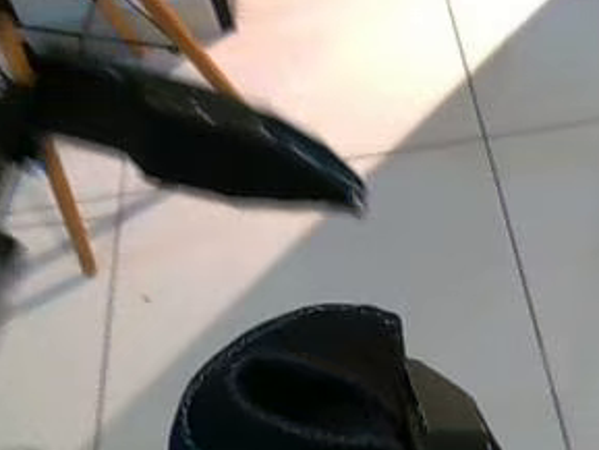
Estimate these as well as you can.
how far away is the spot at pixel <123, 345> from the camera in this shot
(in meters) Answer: 1.065 meters or so.
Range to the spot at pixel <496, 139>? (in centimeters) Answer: About 116.1 centimeters.
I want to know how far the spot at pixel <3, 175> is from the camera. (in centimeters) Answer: Maybe 14.0 centimeters.
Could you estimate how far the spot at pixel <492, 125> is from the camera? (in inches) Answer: I'd estimate 46.4 inches.
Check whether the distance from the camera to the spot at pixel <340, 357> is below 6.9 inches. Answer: yes
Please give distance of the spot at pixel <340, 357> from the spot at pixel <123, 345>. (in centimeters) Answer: Around 101.8 centimeters.
